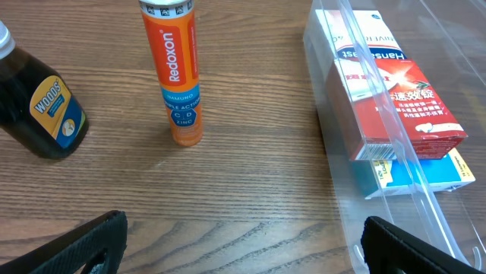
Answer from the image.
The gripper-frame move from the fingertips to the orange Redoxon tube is 0.036 meters to the left, 0.073 meters up and 0.063 meters forward.
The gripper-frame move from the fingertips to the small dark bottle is 0.139 meters to the left, 0.011 meters up and 0.087 meters forward.
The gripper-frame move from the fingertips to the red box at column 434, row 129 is 0.135 meters to the right, 0.002 meters up and 0.087 meters forward.
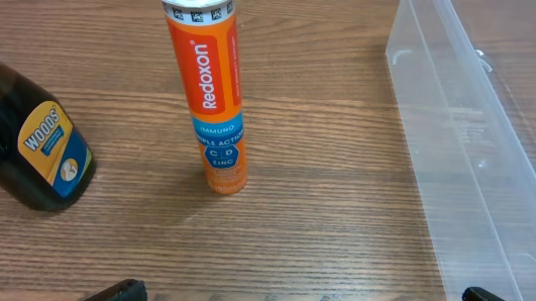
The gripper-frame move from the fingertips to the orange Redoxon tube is 0.036 meters to the left, 0.073 meters up and 0.063 meters forward.
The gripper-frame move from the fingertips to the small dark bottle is 0.139 meters to the left, 0.011 meters up and 0.087 meters forward.
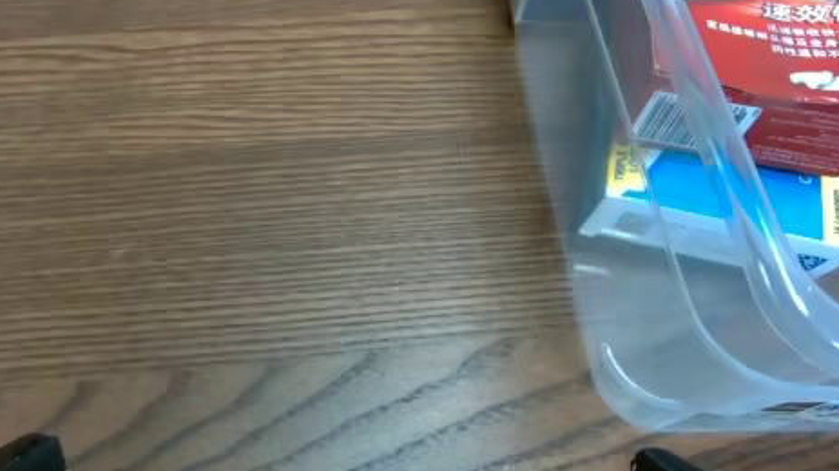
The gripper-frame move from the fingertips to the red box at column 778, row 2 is 0.140 meters to the right, 0.064 meters up and 0.134 meters forward.
